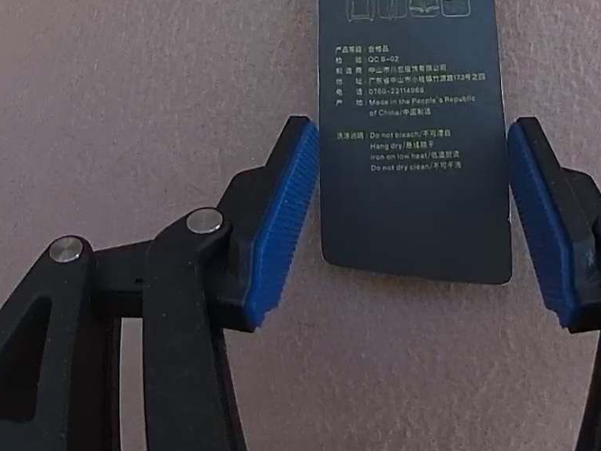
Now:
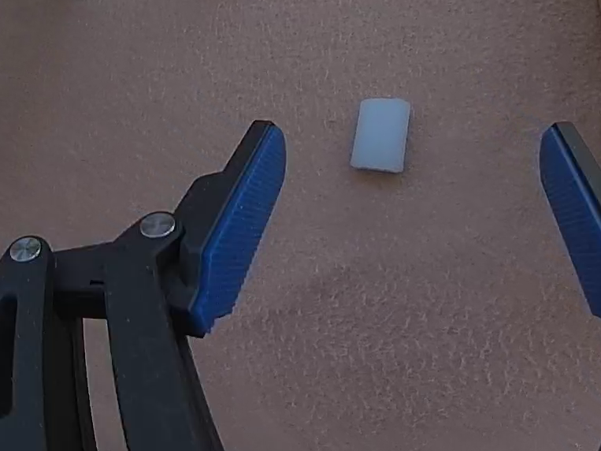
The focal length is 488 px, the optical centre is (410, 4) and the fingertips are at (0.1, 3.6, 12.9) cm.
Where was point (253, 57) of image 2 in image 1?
[549, 103]
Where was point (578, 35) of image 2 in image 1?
out of view
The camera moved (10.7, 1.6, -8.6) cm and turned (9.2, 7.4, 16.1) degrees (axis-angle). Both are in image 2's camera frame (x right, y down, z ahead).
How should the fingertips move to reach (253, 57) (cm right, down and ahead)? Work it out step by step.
Match in image 1: (549, 103)
Lens distortion: small
With the camera's turn undone = (549, 103) rotated by (-9.2, -7.4, -16.1) degrees = (521, 148)
Parallax in x = 521 − 253 = 268 px
Pixels from centre = 521 − 410 = 111 px
Depth = (focal length × move right − pixels from centre × move ahead) / parallax = (488 × 10.7 − 111 × (-8.6)) / 268 = (5221.6 − (-954.6)) / 268 = 6176.2 / 268 = 23.0 cm
Right of the camera ≈ -7.8 cm
Down from the camera ≈ 2.6 cm
From the fingertips = (right, down, depth) − fingertips = (-7.8, 2.6, 23.0) − (0.1, 3.6, 12.9) = (-7.9, -1.0, 10.1) cm
If I closed now, would that point be between the fingertips? no
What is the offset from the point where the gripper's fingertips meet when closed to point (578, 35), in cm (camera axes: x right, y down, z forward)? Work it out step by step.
Match in image 1: out of view, so can't triangulate
Depth ≈ 21.6 cm
Right of the camera ≈ 7.8 cm
Down from the camera ≈ 1.4 cm
From the fingertips = (right, down, depth) − fingertips = (7.8, 1.4, 21.6) − (0.1, 3.6, 12.9) = (7.7, -2.2, 8.7) cm
If I closed now, would that point be between the fingertips? no
